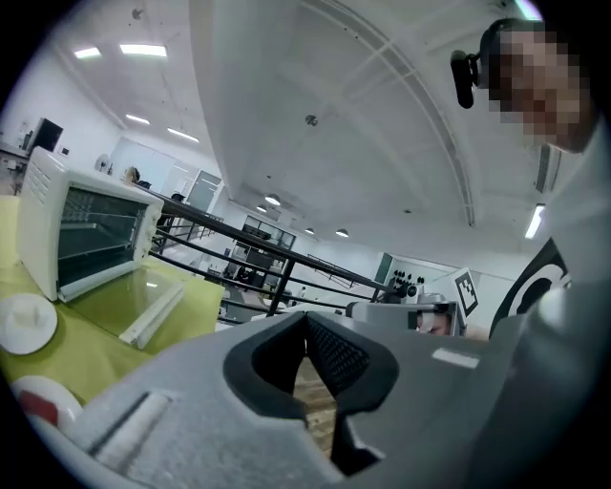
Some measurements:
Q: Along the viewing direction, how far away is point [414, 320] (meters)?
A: Roughly 0.12 meters.
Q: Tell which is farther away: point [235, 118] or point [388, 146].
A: Point [388, 146].
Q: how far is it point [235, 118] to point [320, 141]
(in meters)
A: Roughly 1.68 meters.
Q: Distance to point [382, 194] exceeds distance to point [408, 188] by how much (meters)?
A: Roughly 0.56 meters.
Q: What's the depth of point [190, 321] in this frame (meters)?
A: Roughly 0.33 meters.
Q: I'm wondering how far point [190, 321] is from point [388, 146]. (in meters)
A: Roughly 3.27 meters.
